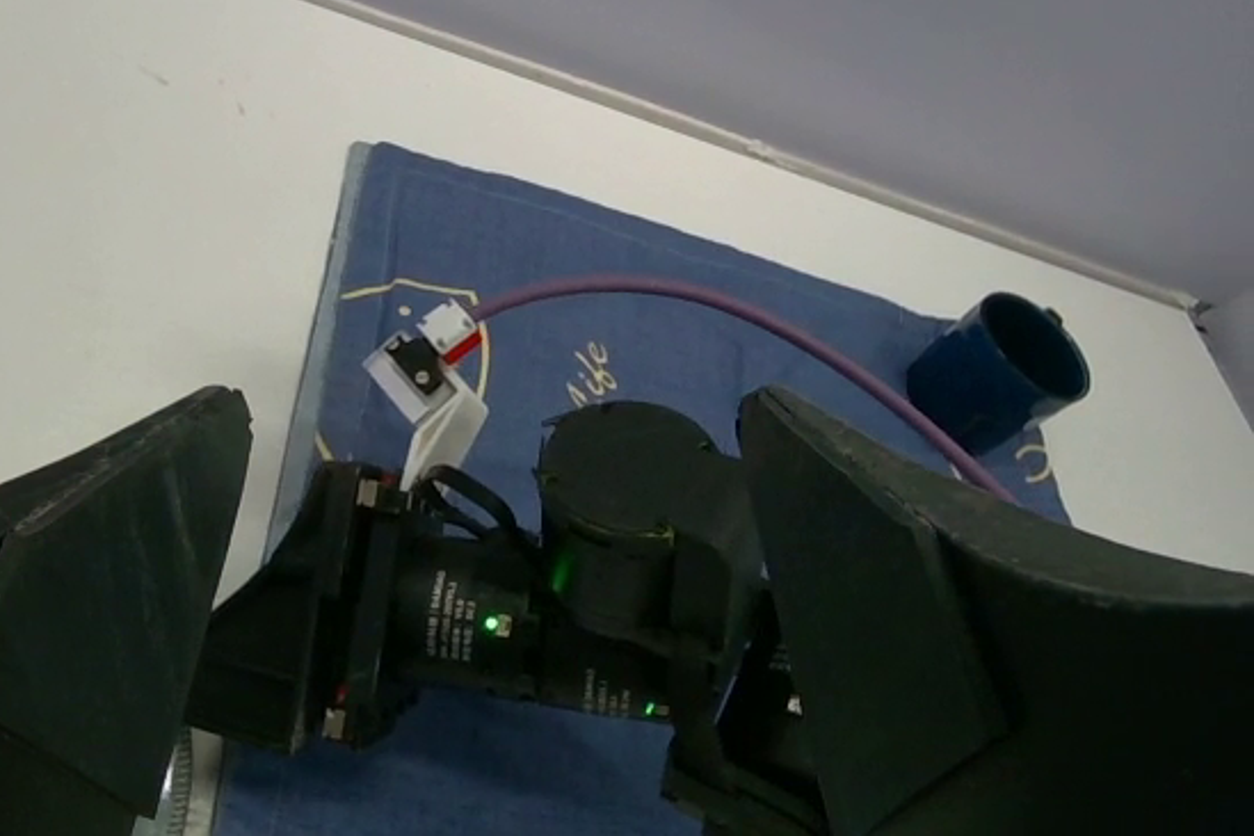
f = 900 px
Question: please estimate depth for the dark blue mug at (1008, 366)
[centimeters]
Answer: Roughly 57.9 centimeters from the viewpoint.

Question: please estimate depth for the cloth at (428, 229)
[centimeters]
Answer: Roughly 56.0 centimeters from the viewpoint.

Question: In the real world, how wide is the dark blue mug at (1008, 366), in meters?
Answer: Somewhere near 0.114 meters.

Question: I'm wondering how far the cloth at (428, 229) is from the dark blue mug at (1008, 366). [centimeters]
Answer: The distance is about 38.6 centimeters.

